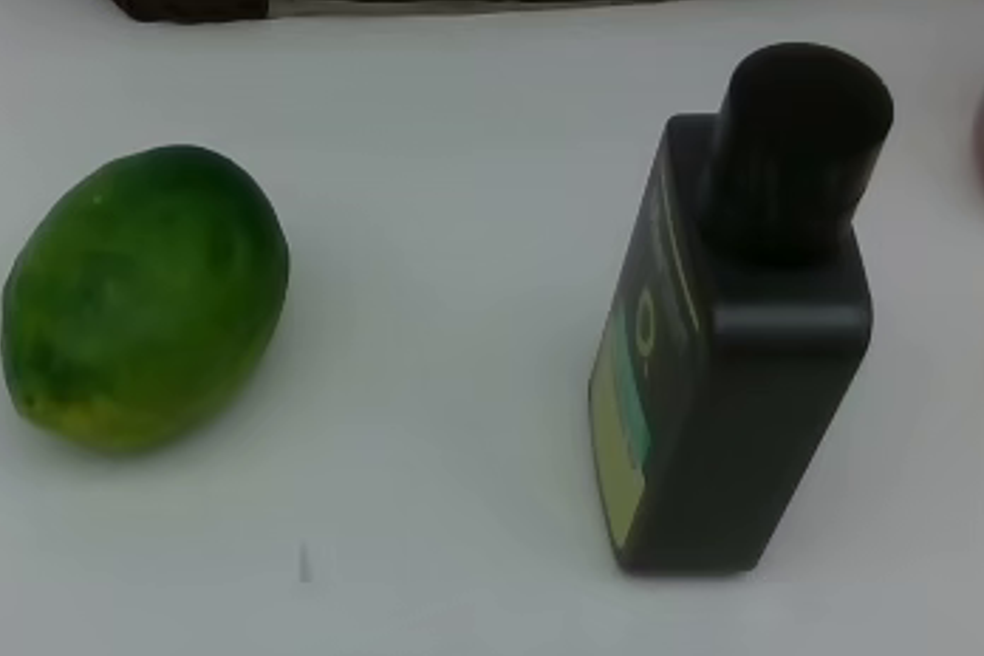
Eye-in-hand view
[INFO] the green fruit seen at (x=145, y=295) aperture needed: 6.3 cm
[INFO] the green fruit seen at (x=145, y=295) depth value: 39.2 cm
